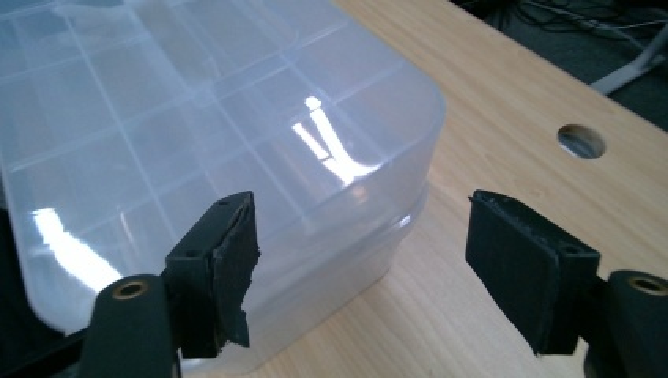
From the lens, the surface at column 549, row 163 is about 0.358 meters away.
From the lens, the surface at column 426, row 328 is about 0.272 meters away.
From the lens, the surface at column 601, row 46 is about 1.475 meters away.
